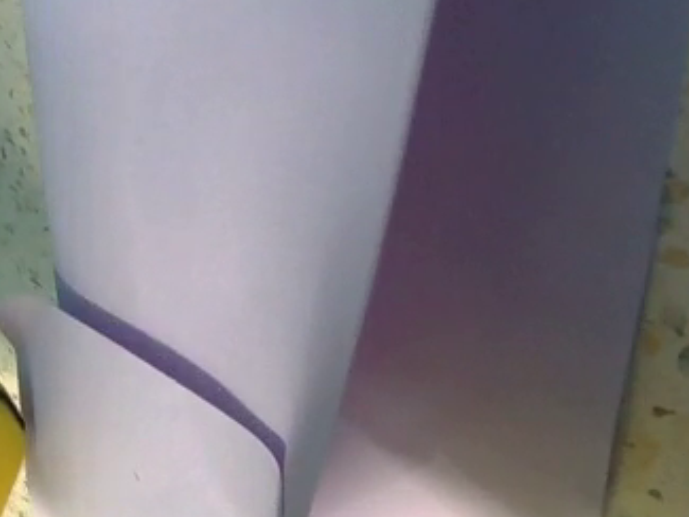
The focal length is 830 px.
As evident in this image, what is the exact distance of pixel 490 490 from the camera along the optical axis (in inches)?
3.83

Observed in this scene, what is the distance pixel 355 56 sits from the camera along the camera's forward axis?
0.09 metres

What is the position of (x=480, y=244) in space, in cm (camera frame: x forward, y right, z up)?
(8.6, 1.4, 0.1)

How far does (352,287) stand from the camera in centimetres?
10.0

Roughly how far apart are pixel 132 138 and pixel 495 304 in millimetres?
64

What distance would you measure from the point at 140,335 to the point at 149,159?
1.30 inches

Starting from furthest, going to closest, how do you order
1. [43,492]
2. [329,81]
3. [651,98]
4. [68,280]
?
[43,492]
[68,280]
[329,81]
[651,98]

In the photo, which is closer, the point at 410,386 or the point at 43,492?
the point at 410,386

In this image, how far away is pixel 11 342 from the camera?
0.18 meters

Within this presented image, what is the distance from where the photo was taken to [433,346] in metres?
0.09

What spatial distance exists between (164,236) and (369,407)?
0.04 meters

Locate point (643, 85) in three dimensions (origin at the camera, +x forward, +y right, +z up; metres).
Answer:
(0.073, 0.025, 0.015)

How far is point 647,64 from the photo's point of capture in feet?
0.24

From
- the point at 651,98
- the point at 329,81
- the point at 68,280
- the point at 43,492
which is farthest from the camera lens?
the point at 43,492

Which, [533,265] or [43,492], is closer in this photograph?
[533,265]

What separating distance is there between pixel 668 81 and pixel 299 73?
41 millimetres

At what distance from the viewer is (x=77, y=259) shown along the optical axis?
14.7cm

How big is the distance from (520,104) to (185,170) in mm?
55

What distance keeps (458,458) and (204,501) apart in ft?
0.19

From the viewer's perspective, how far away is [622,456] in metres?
0.09

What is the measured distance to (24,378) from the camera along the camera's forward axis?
0.561 ft

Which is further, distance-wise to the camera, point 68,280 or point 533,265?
point 68,280

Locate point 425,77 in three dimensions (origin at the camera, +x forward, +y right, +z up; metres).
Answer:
(0.084, 0.008, 0.018)
